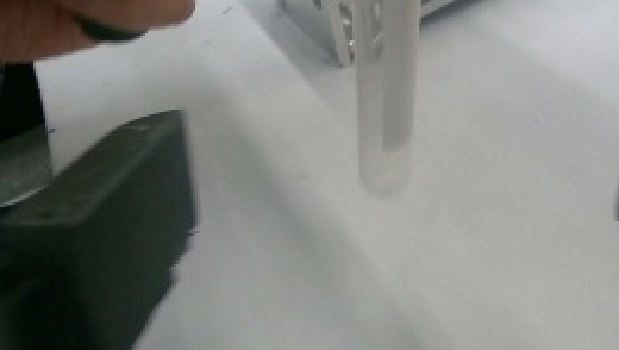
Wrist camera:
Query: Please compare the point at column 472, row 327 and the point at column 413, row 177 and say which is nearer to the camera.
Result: The point at column 472, row 327.
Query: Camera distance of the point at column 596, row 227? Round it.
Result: 7 inches.
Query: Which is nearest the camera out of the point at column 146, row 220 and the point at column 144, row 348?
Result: The point at column 146, row 220.
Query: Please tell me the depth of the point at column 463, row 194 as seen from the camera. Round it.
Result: 8 inches.
